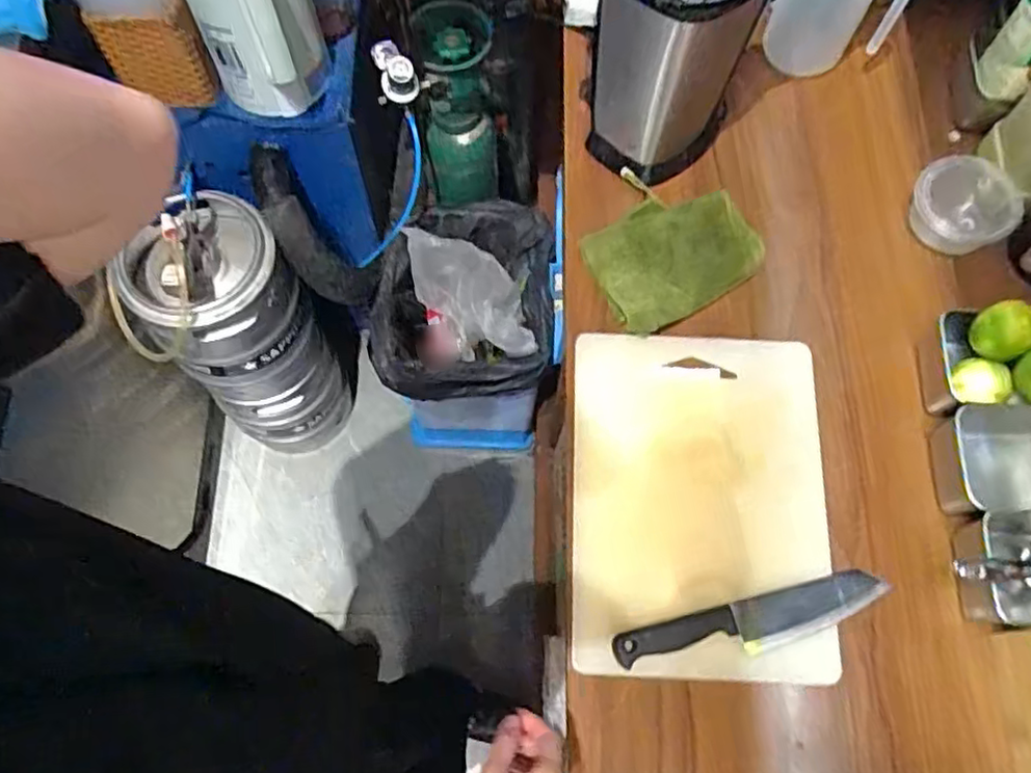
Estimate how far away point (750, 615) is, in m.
0.62
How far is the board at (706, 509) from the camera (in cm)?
67.4
